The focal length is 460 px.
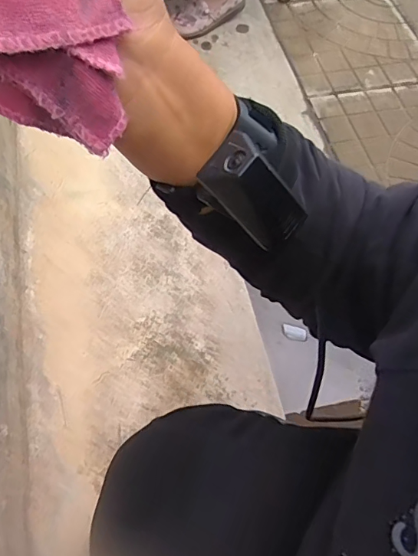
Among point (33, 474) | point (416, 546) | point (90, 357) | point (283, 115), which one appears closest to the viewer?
point (416, 546)

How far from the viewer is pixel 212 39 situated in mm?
1328

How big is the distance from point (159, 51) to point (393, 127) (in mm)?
1198

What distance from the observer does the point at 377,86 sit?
1.321m

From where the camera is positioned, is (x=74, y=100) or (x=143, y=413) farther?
(x=143, y=413)

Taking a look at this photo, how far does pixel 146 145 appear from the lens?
0.781ft

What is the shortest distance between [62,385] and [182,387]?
185mm

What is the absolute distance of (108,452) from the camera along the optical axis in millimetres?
681

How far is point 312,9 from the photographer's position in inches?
57.75

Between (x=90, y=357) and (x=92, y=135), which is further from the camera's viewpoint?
(x=90, y=357)

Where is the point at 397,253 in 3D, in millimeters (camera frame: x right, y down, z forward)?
(104, -16, 267)

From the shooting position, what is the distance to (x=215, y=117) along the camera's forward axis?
0.785 ft

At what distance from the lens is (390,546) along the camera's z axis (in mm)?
199

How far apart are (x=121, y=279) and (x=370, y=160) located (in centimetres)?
77.3

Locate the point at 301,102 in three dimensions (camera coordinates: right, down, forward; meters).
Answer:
(0.250, -0.491, 1.248)

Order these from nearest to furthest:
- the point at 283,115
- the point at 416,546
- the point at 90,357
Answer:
the point at 416,546 < the point at 90,357 < the point at 283,115

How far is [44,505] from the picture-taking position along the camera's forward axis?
0.650m

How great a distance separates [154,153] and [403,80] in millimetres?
1360

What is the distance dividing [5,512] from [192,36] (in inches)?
49.03

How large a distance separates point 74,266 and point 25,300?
99 millimetres

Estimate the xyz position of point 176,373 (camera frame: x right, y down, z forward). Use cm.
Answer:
(-5.6, 14.6, 73.8)

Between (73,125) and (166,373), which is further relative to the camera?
(166,373)

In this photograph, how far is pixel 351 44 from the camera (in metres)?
1.394
